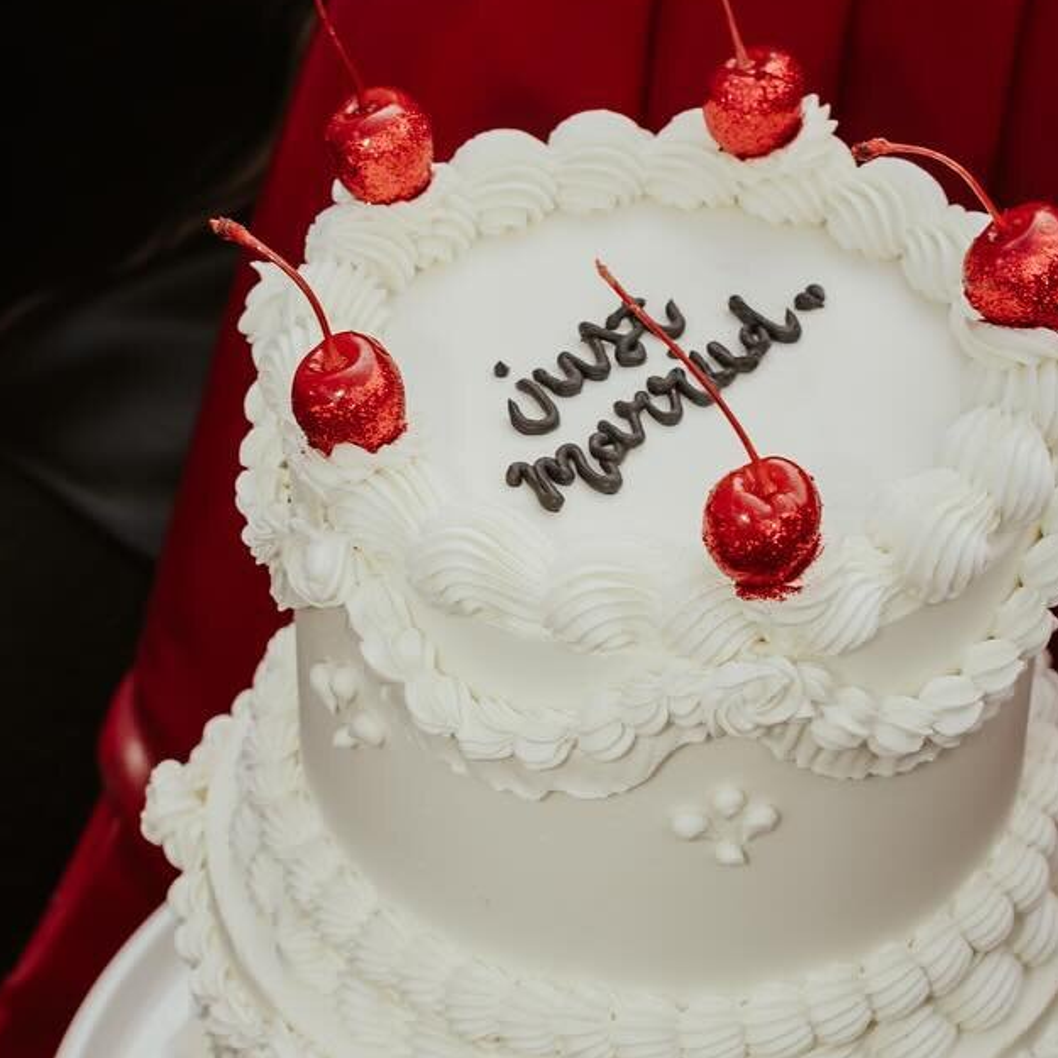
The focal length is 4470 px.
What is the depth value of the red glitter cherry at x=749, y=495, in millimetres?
815 millimetres or so.
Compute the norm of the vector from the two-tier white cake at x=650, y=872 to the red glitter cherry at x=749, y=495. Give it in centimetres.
About 8.2 centimetres, straight-line.
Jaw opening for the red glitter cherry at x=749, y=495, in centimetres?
It's about 2.0 centimetres across.
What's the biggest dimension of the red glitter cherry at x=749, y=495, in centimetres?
Roughly 6.9 centimetres.
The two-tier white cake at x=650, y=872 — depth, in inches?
Around 33.6 inches.
